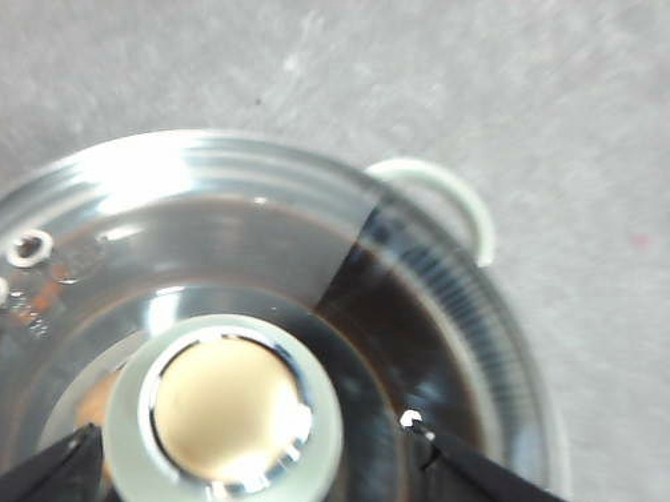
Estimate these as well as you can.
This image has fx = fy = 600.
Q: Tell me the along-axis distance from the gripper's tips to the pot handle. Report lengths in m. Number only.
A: 0.162
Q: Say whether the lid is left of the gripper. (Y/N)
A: Y
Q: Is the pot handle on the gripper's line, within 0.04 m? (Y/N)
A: N
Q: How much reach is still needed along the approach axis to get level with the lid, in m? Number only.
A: 0.154
